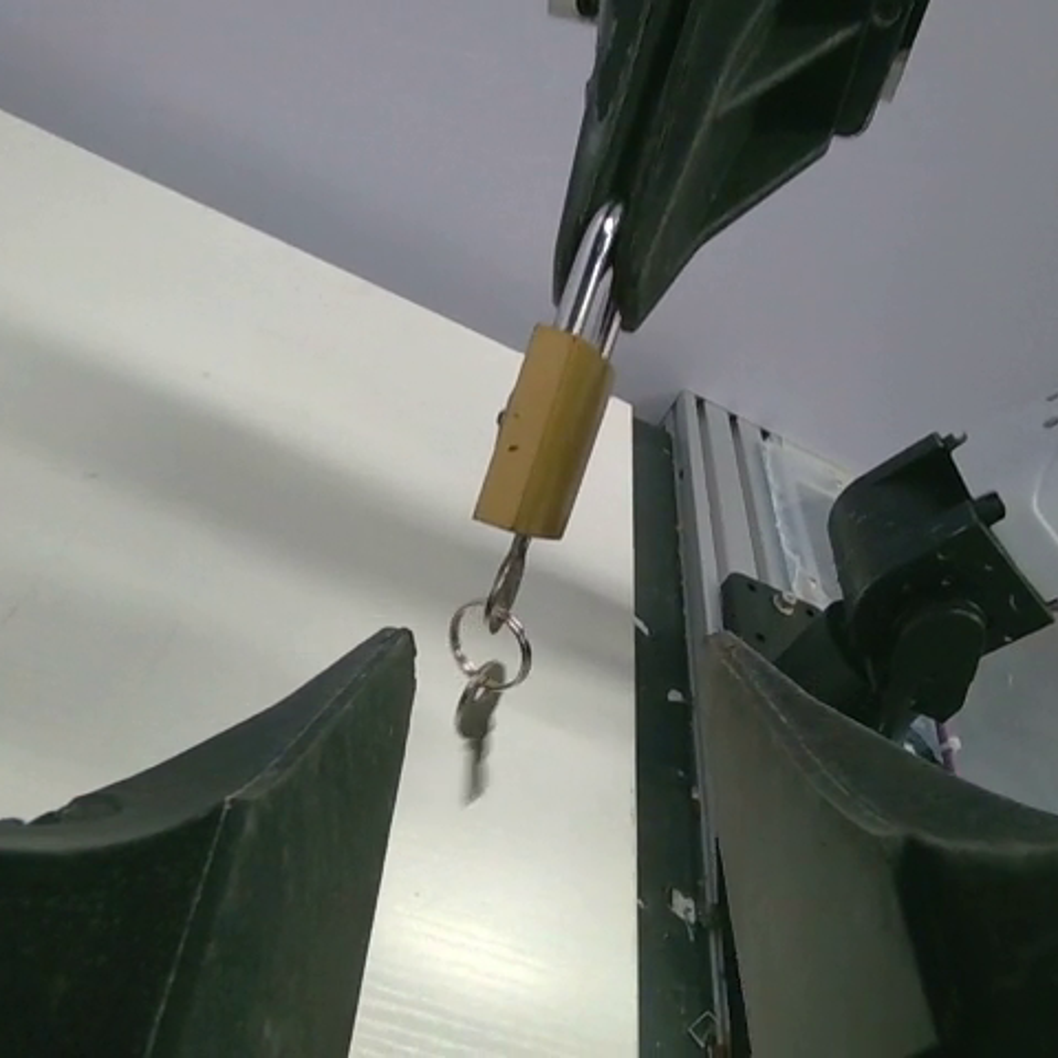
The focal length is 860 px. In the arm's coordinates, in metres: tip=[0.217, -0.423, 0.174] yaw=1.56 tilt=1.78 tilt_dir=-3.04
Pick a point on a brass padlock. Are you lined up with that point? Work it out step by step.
Brass padlock: pixel (560, 395)
Spot straight below the gripper: (296, 1028)
Offset right in the picture ≈ -0.019 m, after correcting for the viewing angle (in raw pixels, the point is right of the landing spot)
Offset up in the picture ≈ 0.006 m
Picture right, in the arm's axes = (cos(yaw), sin(yaw)) = (cos(1.56), sin(1.56)) = (0.011, 1.000)
Picture up, in the arm's axes = (-sin(yaw), cos(yaw)) = (-1.000, 0.011)
Move = offset right · picture right + offset up · picture up = -0.019 · (0.011, 1.000) + 0.006 · (-1.000, 0.011) = (-0.006, -0.019) m
Goal = tip + move = (0.217, -0.423) + (-0.006, -0.019) = (0.211, -0.442) m
Distance to move = √((-0.006)² + (-0.019)²) = 0.01992 m
Lined up (within 0.02 m)? 0.01992 < 0.02, so yes
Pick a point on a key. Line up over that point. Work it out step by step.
Key: pixel (477, 721)
Spot straight below the gripper: (296, 1028)
Offset right in the picture ≈ 0.040 m
Offset up in the picture ≈ 0.121 m
Picture right, in the arm's axes = (cos(yaw), sin(yaw)) = (cos(1.56), sin(1.56)) = (0.011, 1.000)
Picture up, in the arm's axes = (-sin(yaw), cos(yaw)) = (-1.000, 0.011)
Move = offset right · picture right + offset up · picture up = 0.040 · (0.011, 1.000) + 0.121 · (-1.000, 0.011) = (-0.121, 0.041) m
Goal = tip + move = (0.217, -0.423) + (-0.121, 0.041) = (0.096, -0.382) m
Distance to move = √((-0.121)² + 0.041²) = 0.128 m
Already lined up (within 0.02 m)? 0.128 ≥ 0.02, so no
